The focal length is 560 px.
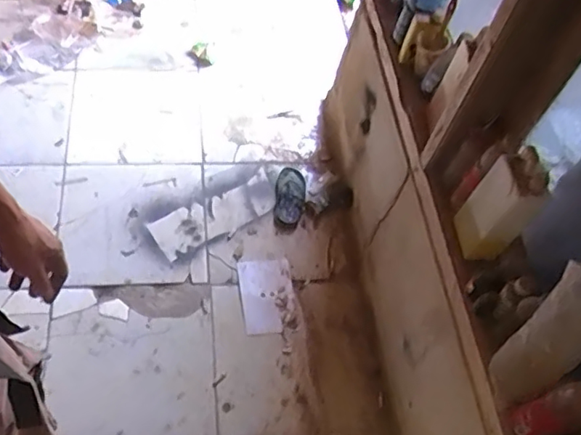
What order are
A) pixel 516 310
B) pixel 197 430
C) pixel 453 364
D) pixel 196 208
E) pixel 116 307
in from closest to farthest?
pixel 516 310 < pixel 453 364 < pixel 197 430 < pixel 116 307 < pixel 196 208

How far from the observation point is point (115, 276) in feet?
4.718

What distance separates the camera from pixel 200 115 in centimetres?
179.5

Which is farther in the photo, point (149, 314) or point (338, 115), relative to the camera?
point (338, 115)

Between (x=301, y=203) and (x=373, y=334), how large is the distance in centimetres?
43.2

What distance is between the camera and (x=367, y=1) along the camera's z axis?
1.564 m

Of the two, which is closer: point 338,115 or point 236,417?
point 236,417

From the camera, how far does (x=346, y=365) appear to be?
135.2cm

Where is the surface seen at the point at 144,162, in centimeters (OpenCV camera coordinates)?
(-42.9, -16.1, 163.2)

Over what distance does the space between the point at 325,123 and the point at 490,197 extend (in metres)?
0.876

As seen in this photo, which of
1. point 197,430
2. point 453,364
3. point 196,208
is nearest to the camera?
point 453,364

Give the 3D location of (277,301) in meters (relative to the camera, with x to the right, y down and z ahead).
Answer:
(-0.035, 0.216, 1.443)

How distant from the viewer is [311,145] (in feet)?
5.819

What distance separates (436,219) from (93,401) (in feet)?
2.886

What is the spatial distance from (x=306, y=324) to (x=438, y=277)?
0.399 metres

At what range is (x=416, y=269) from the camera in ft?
4.031

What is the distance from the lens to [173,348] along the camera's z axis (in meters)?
1.333

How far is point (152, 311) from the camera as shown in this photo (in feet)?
4.551

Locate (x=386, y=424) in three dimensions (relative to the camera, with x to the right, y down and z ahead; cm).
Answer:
(21.4, 46.5, 126.1)

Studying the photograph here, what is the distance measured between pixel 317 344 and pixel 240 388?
0.731 ft

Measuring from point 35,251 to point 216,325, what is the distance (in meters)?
0.797

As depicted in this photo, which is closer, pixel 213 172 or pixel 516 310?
pixel 516 310

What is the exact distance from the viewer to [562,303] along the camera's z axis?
30.04 inches
